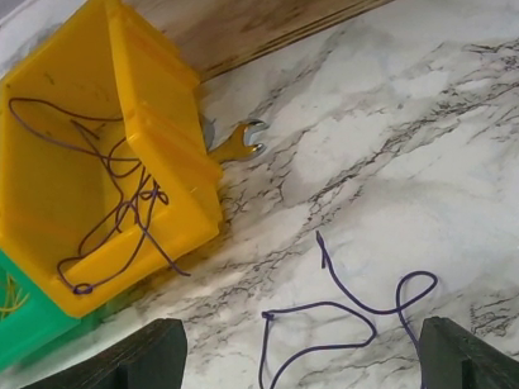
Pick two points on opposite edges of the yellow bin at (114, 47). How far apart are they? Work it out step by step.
True size: about 17.3 cm
Edges: (4, 251), (196, 77)
Apparent size = sqrt((196 - 4)^2 + (251 - 77)^2) = 259 px
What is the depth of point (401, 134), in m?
0.289
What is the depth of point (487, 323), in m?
0.235
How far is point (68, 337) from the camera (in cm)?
36.7
